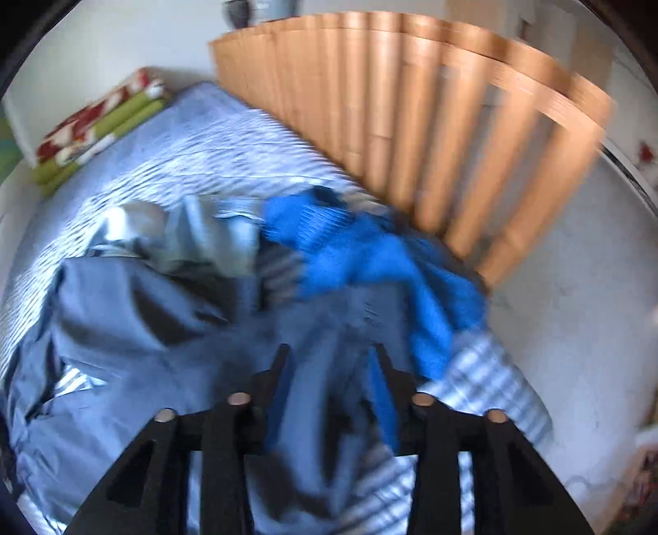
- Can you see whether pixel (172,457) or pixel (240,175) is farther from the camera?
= pixel (240,175)
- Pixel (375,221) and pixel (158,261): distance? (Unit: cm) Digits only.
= 26.3
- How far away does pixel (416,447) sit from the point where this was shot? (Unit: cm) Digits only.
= 6.1
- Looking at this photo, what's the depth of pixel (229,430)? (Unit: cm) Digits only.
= 5.9
